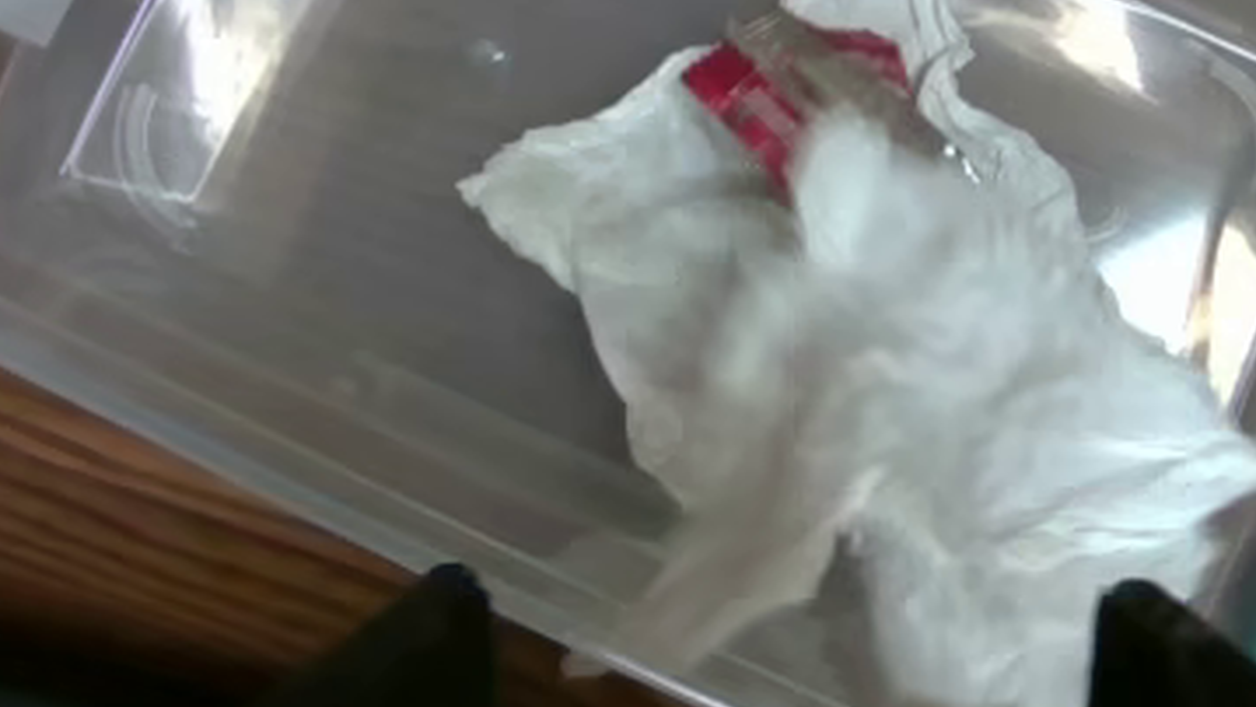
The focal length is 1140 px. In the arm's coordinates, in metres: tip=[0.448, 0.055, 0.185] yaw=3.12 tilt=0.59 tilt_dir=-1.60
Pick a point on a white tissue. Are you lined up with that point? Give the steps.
White tissue: at (907, 400)
Where the gripper would land: (786, 474)
Gap right in the image ≈ 0.026 m
Gap up in the image ≈ 0.016 m
Image right, in the arm's axes = (cos(yaw), sin(yaw)) = (cos(3.12), sin(3.12)) = (-1.000, 0.022)
Image up, in the arm's axes = (-sin(yaw), cos(yaw)) = (-0.022, -1.000)
Move = gap right * image right + gap up * image up = 0.026 * (-1.000, 0.022) + 0.016 * (-0.022, -1.000) = (-0.026, -0.015) m
Goal = tip + move = (0.448, 0.055) + (-0.026, -0.015) = (0.422, 0.040) m
Length of the move = sqrt((-0.026)^2 + (-0.015)^2) = 0.030 m
Lined up (within 0.02 m)? 0.030 >= 0.02, so no
